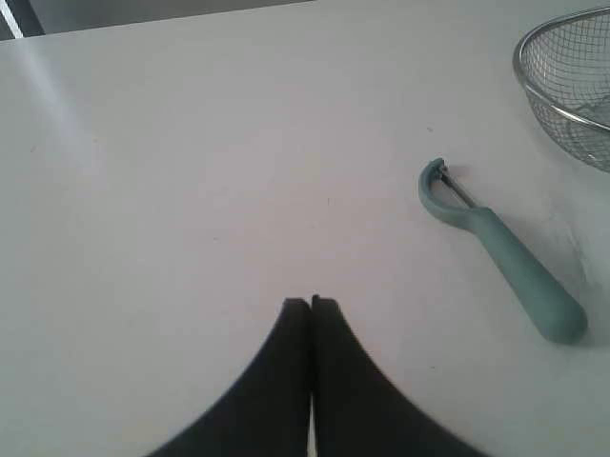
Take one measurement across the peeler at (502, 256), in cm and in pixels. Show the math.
Actual size ~ 15.5 cm
Endpoints: (423, 170), (578, 338)
Size in the image = sqrt((578 - 423)**2 + (338 - 170)**2) = 229 px
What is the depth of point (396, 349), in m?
0.25
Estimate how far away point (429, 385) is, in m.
0.24
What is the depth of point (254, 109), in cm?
46.3
